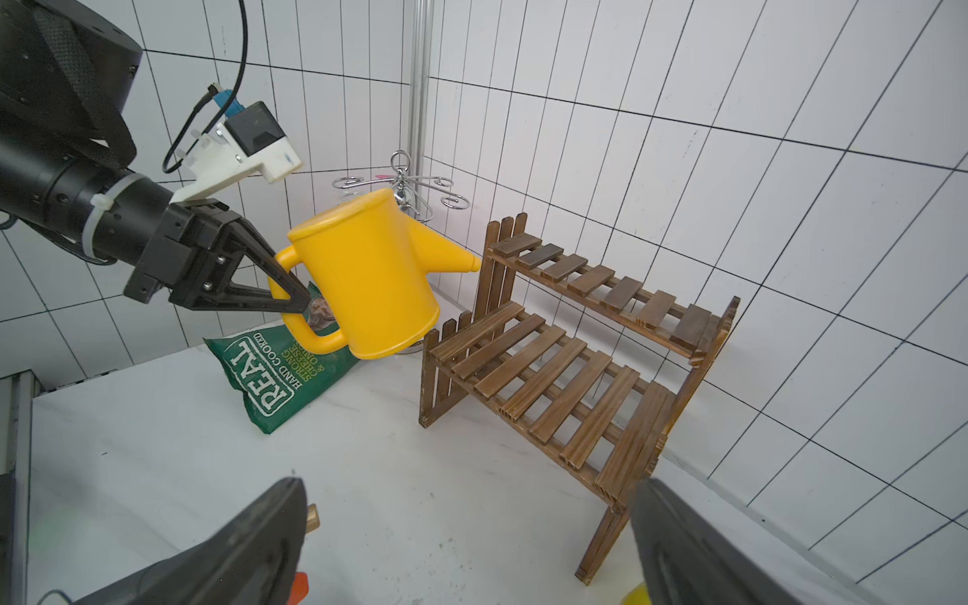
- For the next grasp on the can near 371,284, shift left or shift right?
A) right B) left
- B
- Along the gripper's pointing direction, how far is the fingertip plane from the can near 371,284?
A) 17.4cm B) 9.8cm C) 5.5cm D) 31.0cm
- A
